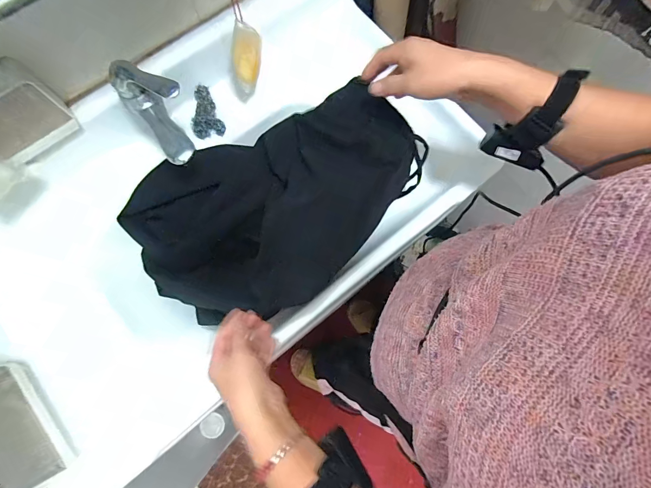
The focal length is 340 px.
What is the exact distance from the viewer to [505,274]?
241 millimetres

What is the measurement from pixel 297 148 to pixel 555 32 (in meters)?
0.486

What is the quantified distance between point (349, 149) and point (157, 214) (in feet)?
1.040

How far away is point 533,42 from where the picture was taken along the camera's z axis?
0.613 meters

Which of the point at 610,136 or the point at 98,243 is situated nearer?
the point at 610,136

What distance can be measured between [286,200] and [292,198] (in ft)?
0.037

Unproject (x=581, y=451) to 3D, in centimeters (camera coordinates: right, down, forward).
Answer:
(11.3, 9.1, 15.0)

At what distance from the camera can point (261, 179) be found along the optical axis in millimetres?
574

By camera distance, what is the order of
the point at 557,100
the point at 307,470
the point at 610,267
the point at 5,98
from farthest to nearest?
the point at 5,98
the point at 557,100
the point at 307,470
the point at 610,267

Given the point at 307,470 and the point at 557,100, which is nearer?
the point at 307,470

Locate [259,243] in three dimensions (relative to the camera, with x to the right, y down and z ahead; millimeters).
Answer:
(-104, -1, 533)

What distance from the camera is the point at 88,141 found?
0.543 metres

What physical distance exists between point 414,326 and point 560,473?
0.665 feet

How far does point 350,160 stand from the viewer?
50.9 centimetres

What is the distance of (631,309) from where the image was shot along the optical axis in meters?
0.168

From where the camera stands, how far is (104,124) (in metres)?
0.548

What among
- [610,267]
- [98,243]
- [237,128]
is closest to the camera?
[610,267]

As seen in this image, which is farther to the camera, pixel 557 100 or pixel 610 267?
pixel 557 100

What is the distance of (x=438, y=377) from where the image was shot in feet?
0.914

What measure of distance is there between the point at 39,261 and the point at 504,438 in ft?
2.034

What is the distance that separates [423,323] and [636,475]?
0.219m

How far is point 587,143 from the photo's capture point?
337 millimetres

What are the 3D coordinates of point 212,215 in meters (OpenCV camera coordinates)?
(-0.182, -0.046, 0.553)
